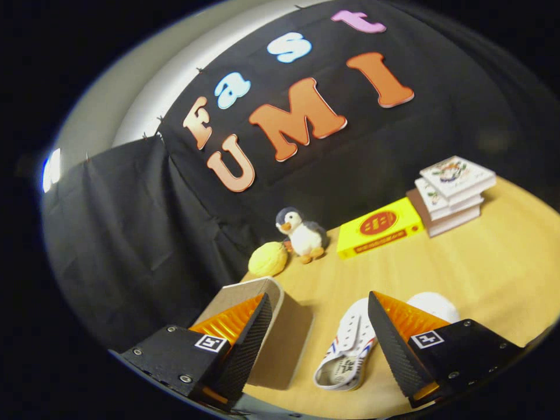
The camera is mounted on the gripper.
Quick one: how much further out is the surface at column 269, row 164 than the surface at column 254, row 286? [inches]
20.3
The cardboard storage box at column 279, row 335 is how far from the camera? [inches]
11.1
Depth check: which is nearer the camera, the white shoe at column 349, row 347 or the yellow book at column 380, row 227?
white shoe
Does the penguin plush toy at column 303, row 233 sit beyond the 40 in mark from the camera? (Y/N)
N
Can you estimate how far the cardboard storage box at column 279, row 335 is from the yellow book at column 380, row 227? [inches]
16.8
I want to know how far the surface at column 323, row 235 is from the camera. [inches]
26.0
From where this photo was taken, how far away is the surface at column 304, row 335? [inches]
12.8
